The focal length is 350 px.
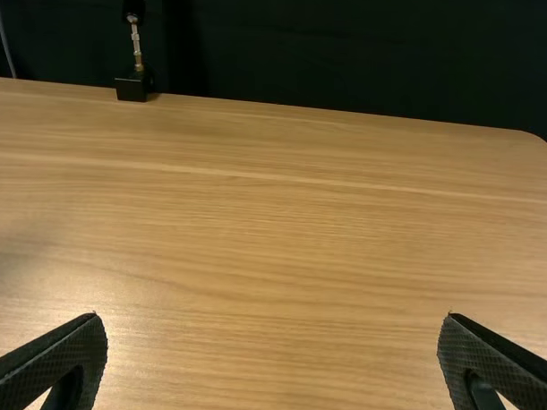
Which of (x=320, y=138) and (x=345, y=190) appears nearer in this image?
(x=345, y=190)

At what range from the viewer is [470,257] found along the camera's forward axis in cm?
33.9

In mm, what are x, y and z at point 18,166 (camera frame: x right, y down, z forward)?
(-287, -43, 384)

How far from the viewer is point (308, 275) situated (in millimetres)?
299

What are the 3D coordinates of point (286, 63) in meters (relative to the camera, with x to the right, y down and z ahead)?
(0.026, -0.277, 0.678)

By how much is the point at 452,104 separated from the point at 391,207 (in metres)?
0.440

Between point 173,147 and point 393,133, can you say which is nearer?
point 173,147

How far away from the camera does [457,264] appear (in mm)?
329

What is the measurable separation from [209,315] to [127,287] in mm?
70

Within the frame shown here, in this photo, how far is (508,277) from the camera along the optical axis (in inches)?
12.68

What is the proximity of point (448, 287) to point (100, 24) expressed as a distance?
0.736 m

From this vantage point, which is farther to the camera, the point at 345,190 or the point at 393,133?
the point at 393,133

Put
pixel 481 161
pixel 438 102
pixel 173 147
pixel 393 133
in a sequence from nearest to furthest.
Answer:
pixel 173 147, pixel 481 161, pixel 393 133, pixel 438 102

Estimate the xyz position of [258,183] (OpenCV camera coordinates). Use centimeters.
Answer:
(-1.8, -2.5, 40.5)

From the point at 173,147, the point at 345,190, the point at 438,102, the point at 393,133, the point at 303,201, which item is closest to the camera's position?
the point at 303,201

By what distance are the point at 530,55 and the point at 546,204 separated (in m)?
0.375

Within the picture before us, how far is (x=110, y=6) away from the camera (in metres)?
0.641

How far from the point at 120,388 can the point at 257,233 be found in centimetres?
17.1

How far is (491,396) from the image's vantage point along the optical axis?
0.262 feet

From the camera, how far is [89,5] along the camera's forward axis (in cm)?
64.4

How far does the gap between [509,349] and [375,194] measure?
0.351 m

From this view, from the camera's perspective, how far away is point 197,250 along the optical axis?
31.0cm

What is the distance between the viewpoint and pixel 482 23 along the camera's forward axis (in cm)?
61.8
